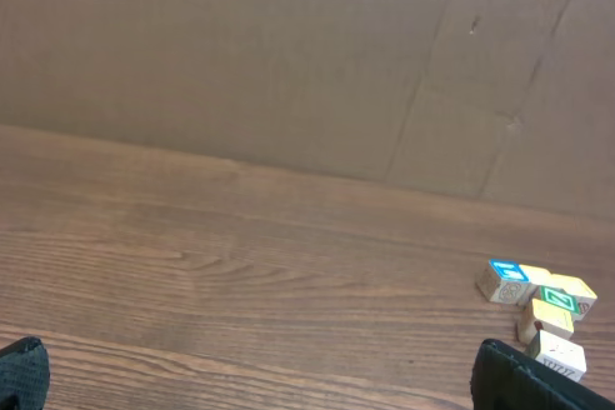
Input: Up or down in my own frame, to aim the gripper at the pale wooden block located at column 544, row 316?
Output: Move down.
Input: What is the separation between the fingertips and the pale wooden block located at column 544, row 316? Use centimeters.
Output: Close to 35.2 centimeters.
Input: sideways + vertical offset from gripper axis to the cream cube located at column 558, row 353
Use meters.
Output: You'd move 0.232 meters to the right and 0.156 meters down.
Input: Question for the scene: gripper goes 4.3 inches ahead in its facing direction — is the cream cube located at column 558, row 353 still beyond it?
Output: Yes.
